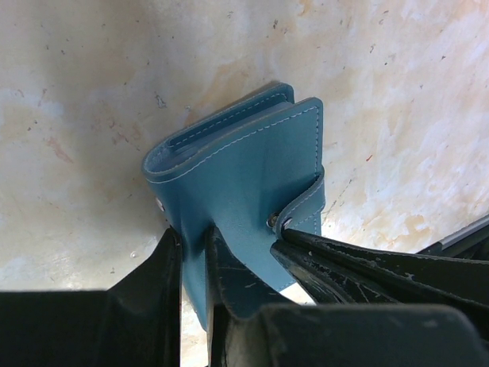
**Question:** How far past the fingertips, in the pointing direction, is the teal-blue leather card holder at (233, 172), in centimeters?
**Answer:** 1.0 cm

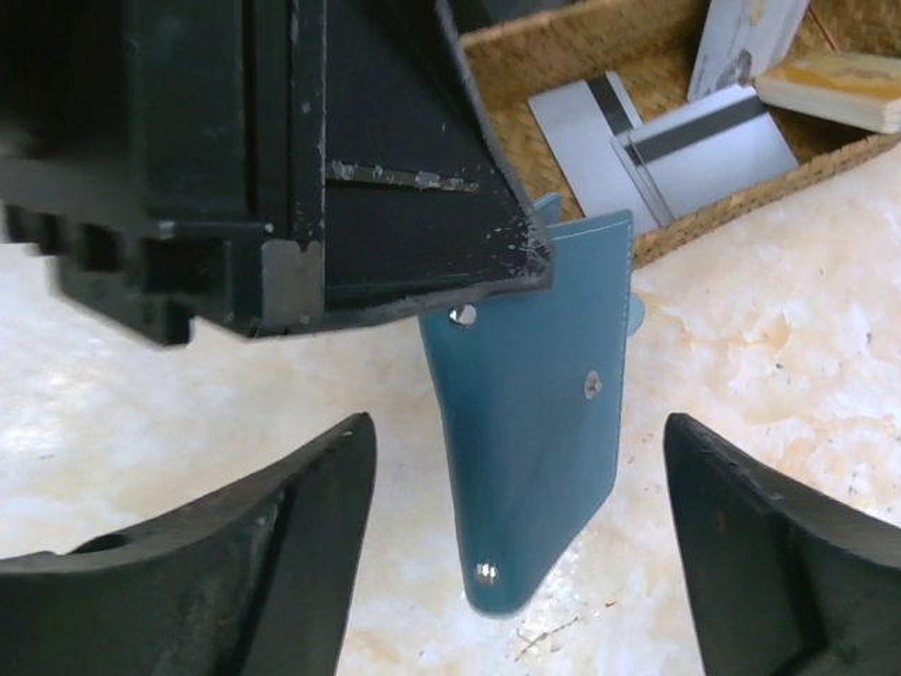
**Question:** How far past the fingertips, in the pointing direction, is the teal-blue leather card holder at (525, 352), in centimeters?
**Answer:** 1.9 cm

